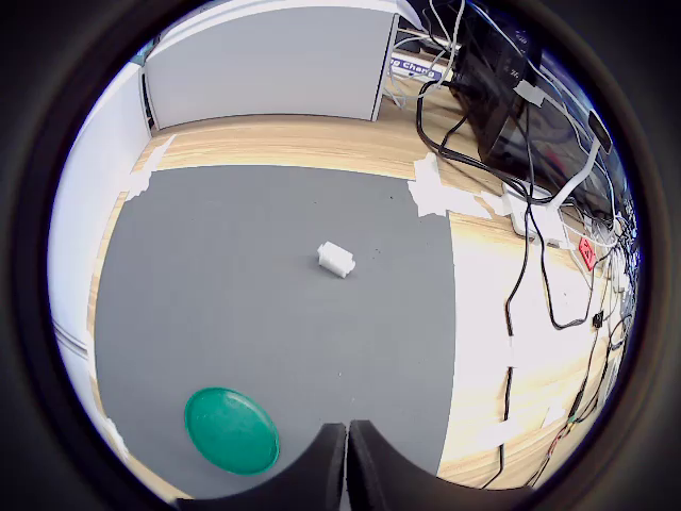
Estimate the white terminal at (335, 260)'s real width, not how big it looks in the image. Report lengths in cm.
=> 2 centimetres
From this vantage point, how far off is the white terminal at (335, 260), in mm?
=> 239 millimetres
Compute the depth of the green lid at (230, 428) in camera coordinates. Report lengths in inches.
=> 7 inches
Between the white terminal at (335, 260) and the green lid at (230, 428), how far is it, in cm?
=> 17 centimetres
